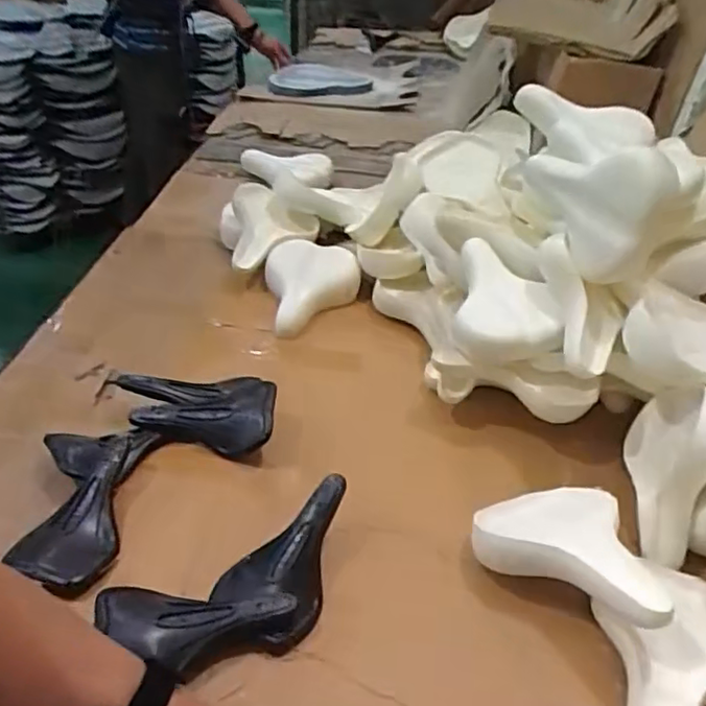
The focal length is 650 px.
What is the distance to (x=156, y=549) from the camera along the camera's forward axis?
837 mm

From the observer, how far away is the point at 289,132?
2123mm

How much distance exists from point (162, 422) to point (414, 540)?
1.365 feet

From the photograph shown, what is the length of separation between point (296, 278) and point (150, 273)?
0.343 m

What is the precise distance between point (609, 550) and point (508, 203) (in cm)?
88.6

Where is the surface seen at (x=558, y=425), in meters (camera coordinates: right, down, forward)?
(0.341, 0.121, 1.080)

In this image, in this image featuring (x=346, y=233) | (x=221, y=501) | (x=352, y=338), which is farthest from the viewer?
(x=346, y=233)

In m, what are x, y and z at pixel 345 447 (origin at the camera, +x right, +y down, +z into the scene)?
(-0.012, 0.150, 1.034)

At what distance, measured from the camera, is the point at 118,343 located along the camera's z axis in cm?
128.0

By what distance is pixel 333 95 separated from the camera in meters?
2.427

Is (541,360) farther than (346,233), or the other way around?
(346,233)

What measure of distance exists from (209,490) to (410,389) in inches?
15.91

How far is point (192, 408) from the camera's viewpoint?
1.005m

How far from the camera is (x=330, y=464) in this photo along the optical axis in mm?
1005

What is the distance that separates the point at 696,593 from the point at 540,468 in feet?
0.890

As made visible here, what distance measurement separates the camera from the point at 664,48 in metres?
1.653

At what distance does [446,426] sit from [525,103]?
68.8cm

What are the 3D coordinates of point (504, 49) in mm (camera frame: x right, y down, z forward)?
(441, -881, 1888)

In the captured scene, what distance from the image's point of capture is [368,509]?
91.7 cm

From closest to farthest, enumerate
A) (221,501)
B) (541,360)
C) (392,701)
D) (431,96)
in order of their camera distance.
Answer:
(392,701)
(221,501)
(541,360)
(431,96)

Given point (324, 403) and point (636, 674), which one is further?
point (324, 403)

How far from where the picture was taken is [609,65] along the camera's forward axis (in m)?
1.736

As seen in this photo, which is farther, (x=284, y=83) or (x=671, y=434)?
(x=284, y=83)
